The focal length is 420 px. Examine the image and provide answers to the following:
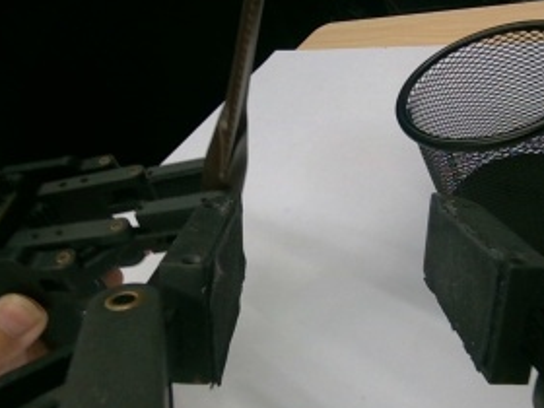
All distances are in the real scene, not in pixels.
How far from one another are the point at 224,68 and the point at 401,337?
128.5 centimetres

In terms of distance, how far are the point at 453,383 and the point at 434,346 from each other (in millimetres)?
21

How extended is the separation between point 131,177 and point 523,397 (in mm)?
206

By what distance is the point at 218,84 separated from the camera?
4.564 feet

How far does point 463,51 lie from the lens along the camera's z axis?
0.219 meters

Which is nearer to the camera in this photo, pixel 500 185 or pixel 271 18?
pixel 500 185

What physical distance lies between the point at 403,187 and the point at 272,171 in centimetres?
14.1

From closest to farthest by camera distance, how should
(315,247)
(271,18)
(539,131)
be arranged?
(539,131) < (315,247) < (271,18)

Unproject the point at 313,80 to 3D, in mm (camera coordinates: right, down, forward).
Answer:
(50, -144, 489)

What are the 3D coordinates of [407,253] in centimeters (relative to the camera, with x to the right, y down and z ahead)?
(8.8, 3.2, 26.9)

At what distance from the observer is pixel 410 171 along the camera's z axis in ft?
1.032

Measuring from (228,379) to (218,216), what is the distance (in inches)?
8.67

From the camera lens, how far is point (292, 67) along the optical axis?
0.543 meters

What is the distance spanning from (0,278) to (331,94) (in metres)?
0.357

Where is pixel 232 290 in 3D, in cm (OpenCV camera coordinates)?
(-0.8, 1.8, 8.7)

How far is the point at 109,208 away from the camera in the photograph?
207mm

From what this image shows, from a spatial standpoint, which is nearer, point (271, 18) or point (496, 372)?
point (496, 372)

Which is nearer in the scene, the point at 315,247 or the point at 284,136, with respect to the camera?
the point at 315,247

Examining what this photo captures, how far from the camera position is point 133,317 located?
6.6 cm

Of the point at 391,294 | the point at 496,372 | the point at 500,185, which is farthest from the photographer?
the point at 391,294

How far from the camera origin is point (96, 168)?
212 millimetres

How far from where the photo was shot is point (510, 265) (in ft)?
0.202

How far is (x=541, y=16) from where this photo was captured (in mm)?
386
